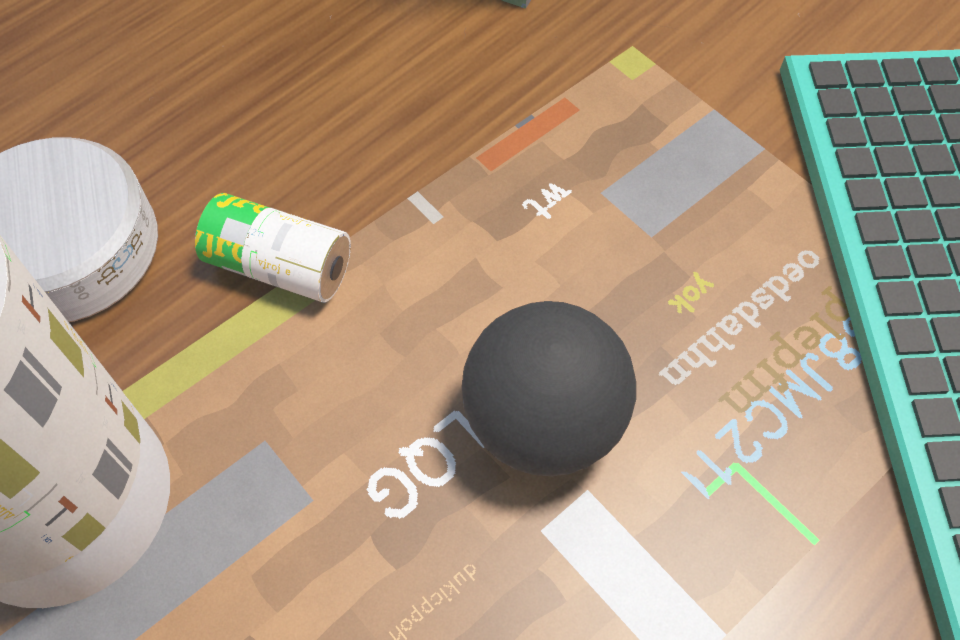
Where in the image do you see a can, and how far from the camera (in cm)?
(76, 222), 40.6 cm

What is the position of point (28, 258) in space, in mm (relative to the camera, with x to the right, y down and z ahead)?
(-192, -26, 397)

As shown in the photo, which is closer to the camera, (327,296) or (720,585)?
(720,585)

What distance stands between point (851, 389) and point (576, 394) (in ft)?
0.481

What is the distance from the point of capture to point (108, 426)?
0.319m

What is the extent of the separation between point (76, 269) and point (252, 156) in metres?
0.111

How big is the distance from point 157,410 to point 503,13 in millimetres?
284

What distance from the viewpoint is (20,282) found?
0.262 metres

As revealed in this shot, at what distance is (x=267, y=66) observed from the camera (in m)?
0.499

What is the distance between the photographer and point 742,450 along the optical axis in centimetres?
39.4

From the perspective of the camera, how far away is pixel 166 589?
36.4 centimetres

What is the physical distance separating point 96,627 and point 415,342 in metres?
0.171

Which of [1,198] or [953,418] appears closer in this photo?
[953,418]

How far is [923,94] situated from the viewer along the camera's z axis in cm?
47.0

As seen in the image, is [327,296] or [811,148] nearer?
[327,296]

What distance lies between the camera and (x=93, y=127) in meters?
0.478

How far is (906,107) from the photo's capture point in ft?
1.526

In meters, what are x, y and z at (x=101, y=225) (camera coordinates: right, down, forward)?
(-0.165, -0.041, 0.406)
